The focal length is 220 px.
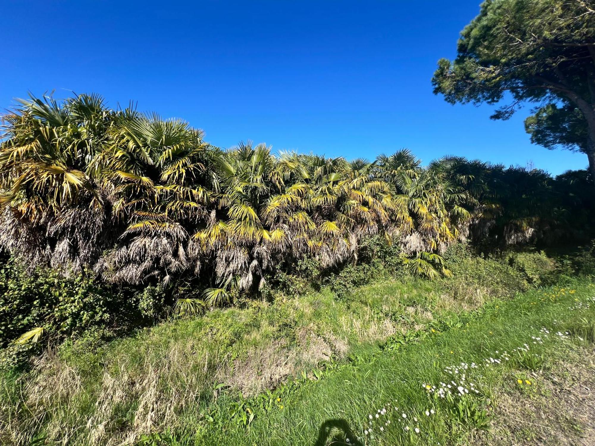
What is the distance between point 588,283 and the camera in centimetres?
588

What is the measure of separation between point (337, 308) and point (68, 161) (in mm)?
7181

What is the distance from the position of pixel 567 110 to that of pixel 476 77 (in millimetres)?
6406

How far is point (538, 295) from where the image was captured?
5613 mm

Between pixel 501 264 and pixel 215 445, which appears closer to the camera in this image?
pixel 215 445

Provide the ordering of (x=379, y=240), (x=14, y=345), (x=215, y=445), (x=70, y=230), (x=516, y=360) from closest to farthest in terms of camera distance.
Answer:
(x=215, y=445)
(x=516, y=360)
(x=14, y=345)
(x=70, y=230)
(x=379, y=240)

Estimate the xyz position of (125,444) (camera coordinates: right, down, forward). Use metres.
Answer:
(-1.86, 2.39, 2.36)

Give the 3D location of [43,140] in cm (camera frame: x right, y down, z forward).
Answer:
(-521, -170, 449)

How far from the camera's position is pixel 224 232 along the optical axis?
5.90 meters

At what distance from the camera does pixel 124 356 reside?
12.4ft

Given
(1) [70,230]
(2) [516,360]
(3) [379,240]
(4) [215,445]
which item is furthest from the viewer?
(3) [379,240]

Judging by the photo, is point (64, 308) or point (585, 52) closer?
point (64, 308)

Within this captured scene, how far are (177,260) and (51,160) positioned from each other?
315cm

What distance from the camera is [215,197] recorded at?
6.21 m

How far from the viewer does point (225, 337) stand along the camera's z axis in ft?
14.7

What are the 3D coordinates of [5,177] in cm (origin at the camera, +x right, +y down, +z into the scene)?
(-566, -89, 425)

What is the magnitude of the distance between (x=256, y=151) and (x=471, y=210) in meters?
9.80

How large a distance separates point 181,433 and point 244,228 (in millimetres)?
4112

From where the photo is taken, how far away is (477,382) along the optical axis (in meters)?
2.49

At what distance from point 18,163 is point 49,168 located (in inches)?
25.9

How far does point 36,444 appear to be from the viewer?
2271 millimetres

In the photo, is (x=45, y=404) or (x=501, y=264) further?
(x=501, y=264)

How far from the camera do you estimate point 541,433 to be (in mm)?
1887
